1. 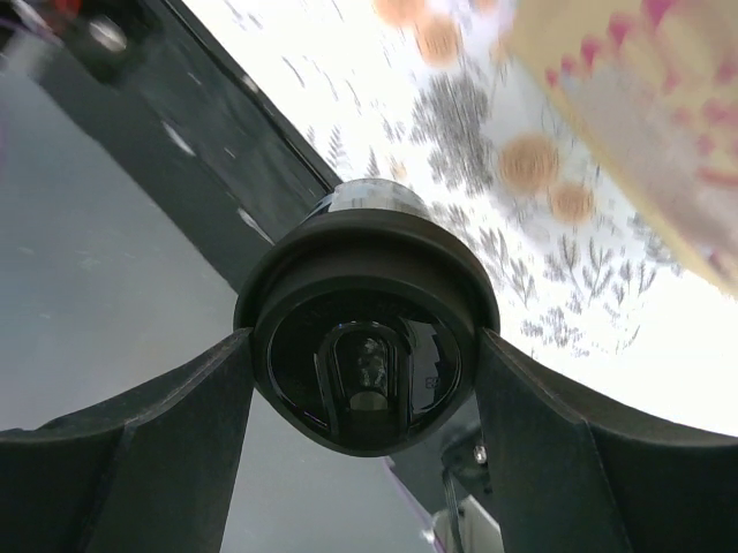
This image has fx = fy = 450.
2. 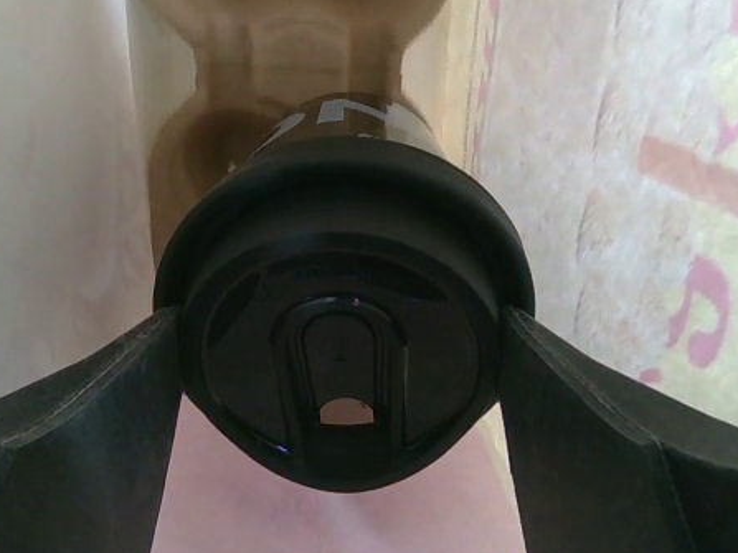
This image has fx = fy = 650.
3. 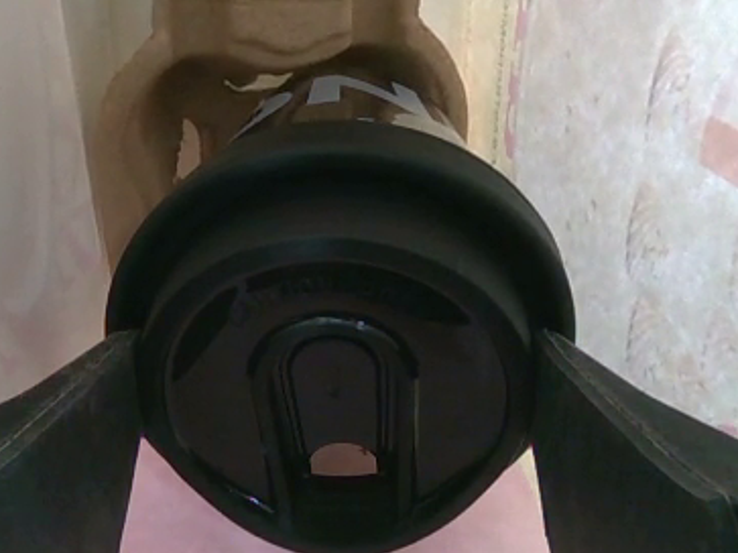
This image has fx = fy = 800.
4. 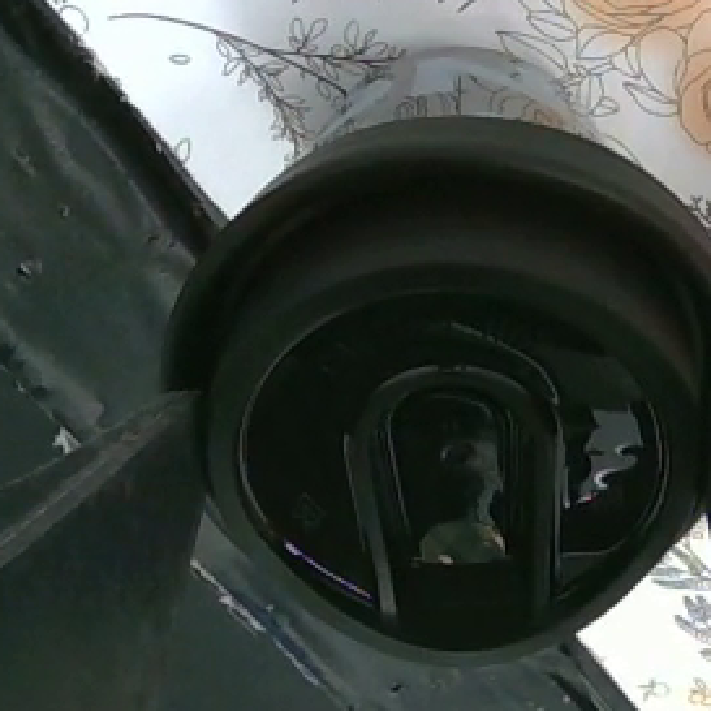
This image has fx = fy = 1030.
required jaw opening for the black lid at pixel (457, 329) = 3.1 in
